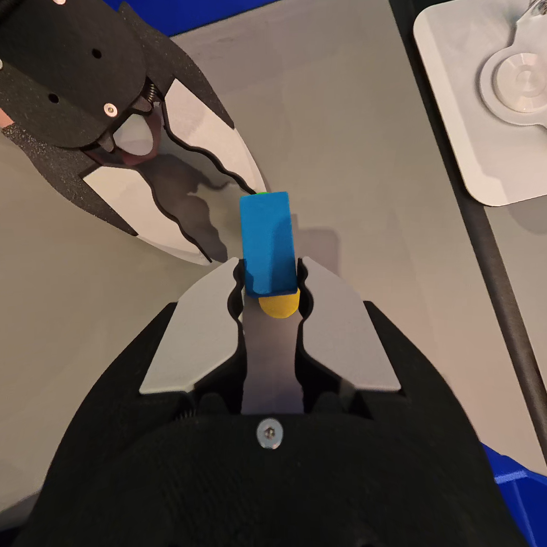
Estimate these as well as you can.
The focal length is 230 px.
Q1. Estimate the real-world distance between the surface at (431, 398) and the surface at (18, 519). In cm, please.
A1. 36

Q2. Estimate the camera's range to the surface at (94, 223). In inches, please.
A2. 9

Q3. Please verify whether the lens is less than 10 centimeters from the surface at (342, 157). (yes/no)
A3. no

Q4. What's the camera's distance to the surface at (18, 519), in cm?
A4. 21

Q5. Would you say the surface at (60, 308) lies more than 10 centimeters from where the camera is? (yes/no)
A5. yes

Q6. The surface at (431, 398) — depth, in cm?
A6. 6

